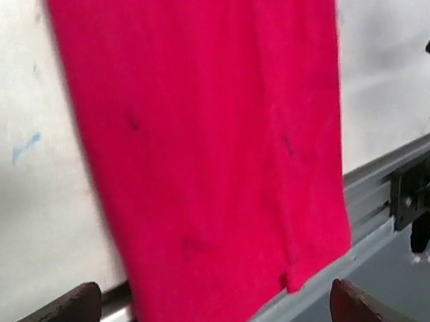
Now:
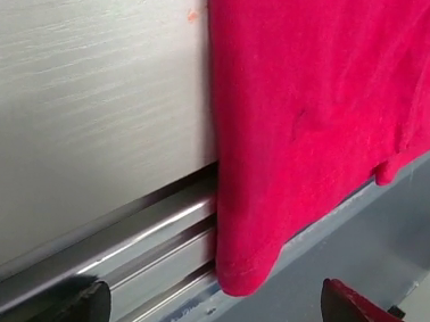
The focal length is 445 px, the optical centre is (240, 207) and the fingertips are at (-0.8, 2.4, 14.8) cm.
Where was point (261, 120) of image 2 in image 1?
[149, 245]
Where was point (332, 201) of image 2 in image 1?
[246, 309]
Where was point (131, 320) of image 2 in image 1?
out of view
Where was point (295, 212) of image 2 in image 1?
[208, 316]
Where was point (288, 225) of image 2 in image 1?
out of view
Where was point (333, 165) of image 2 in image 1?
[232, 278]
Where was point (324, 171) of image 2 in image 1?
[225, 283]
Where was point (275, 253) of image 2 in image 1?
out of view
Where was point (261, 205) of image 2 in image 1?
[169, 307]
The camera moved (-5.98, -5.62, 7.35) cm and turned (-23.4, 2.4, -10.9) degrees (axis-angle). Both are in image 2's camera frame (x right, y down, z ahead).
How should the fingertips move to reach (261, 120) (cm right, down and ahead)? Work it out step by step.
Match in image 1: (149, 245)
Lens distortion: small
With the camera's turn undone = (149, 245) rotated by (23.4, -2.4, 10.9) degrees = (136, 37)
Disparity in x = 136 − 261 = -125 px
Pixels from centre = 136 − 240 = -104 px
Depth = (focal length × move right − pixels from centre × move ahead) / disparity = (445 × (-5.98) − (-104) × 7.35) / (-125) = (-2661.1 − (-764.4)) / (-125) = -1896.7 / (-125) = 15.2 cm
Right of the camera = (x − centre x) × depth / focal length = (261 − 240) × 15.2 / 445 = 0.7 cm
Down from the camera = (y − centre y) × depth / focal length = (120 − 207) × 15.2 / 445 = -3.0 cm
From the fingertips = (right, down, depth) − fingertips = (0.7, -3.0, 15.2) − (-0.8, 2.4, 14.8) = (1.5, -5.4, 0.4) cm
Between the fingers? no
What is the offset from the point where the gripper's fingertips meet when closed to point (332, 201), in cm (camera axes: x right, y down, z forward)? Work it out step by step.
Match in image 1: (246, 309)
Lens distortion: small
With the camera's turn undone = (246, 309) rotated by (23.4, -2.4, 10.9) degrees = (225, 123)
Disparity in x = 225 − 332 = -107 px
Pixels from centre = 225 − 240 = -15 px
Depth = (focal length × move right − pixels from centre × move ahead) / disparity = (445 × (-5.98) − (-15) × 7.35) / (-107) = (-2661.1 − (-110.25)) / (-107) = -2550.85 / (-107) = 23.8 cm
Right of the camera = (x − centre x) × depth / focal length = (332 − 240) × 23.8 / 445 = 4.9 cm
Down from the camera = (y − centre y) × depth / focal length = (201 − 207) × 23.8 / 445 = -0.3 cm
From the fingertips = (right, down, depth) − fingertips = (4.9, -0.3, 23.8) − (-0.8, 2.4, 14.8) = (5.7, -2.7, 9.0) cm
Between the fingers? no
